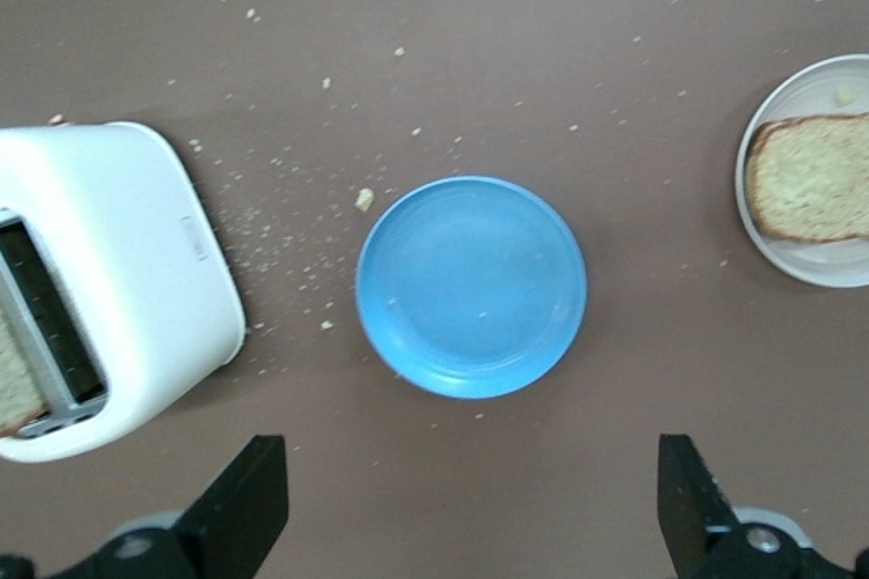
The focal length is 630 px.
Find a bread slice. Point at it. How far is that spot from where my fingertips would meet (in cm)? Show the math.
Where the fingertips would meet: pixel (475, 448), depth ≈ 16.4 cm
Bread slice: pixel (825, 178), depth ≈ 52.8 cm
Ahead = object depth − fingertip depth = 52.8 − 16.4 = 36.4 cm
Right of the fingertips ≈ 27.2 cm
Down from the fingertips ≈ -8.9 cm
Total distance = √(ahead² + right² + down²) = √(36.4² + 27.2² + (-8.9)²) = 46.3 cm
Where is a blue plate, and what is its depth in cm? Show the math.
Position in the image: (471, 269)
Edge pixels: (357, 287), (585, 287)
Apparent size = 585 − 357 = 228 px
Actual size ≈ 19.8 cm
Depth = focal length × actual size / apparent size = 630 × 19.8 / 228 = 54.7 cm
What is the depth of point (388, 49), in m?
0.54
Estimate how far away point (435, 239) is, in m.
0.55
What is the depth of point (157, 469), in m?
0.59
